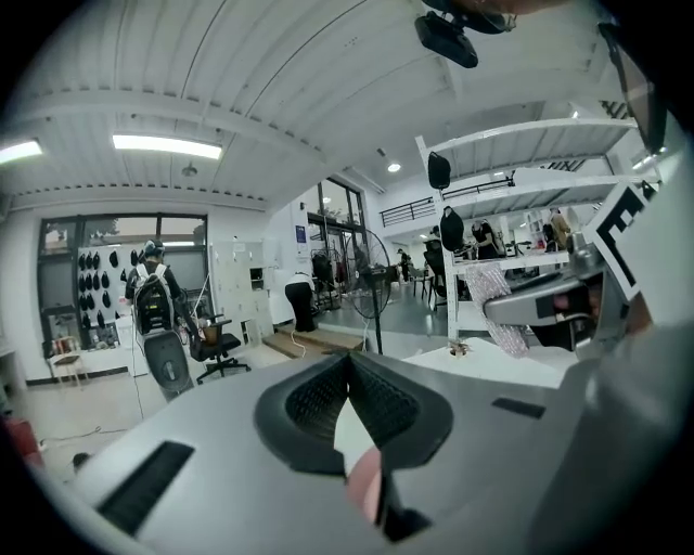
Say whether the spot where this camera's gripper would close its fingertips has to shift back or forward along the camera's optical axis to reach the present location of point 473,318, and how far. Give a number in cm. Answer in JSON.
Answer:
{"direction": "forward", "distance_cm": 84.7}

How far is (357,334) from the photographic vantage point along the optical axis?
2130 mm

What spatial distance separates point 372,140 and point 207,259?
322.0 cm

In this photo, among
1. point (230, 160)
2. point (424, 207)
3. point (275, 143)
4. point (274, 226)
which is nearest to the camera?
point (275, 143)

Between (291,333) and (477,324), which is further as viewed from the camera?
(291,333)

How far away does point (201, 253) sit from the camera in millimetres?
2334

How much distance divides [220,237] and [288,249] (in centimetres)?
144.9

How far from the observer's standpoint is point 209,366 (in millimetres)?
1484

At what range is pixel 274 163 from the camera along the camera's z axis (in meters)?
2.035

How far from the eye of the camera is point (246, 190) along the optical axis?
256.1cm

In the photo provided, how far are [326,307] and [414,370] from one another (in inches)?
140.06

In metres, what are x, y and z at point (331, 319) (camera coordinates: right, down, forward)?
(-0.260, 0.806, 2.779)

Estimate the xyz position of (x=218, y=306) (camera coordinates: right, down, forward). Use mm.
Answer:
(-1921, 499, 2069)

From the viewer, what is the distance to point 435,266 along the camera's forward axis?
2.138 metres

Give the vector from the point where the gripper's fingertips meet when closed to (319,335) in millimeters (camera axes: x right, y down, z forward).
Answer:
(-395, 850, 2146)

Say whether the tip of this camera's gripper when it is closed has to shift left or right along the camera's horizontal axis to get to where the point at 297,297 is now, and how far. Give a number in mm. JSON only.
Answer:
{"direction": "left", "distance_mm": 762}

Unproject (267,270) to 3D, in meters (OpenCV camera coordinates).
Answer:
(-1.417, -0.049, 2.767)

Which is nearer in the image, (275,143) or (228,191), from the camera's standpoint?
(275,143)

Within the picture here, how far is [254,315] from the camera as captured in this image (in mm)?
2491

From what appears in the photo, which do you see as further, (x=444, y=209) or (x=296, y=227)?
(x=296, y=227)

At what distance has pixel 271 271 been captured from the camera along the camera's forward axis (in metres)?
2.828

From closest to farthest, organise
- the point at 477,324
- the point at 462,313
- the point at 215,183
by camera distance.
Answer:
the point at 477,324, the point at 462,313, the point at 215,183

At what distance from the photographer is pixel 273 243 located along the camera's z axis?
10.066ft

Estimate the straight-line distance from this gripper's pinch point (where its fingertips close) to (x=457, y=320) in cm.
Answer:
111.9

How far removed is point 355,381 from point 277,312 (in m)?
3.085

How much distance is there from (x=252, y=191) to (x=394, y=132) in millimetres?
2598

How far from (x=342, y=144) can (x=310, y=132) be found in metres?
0.449
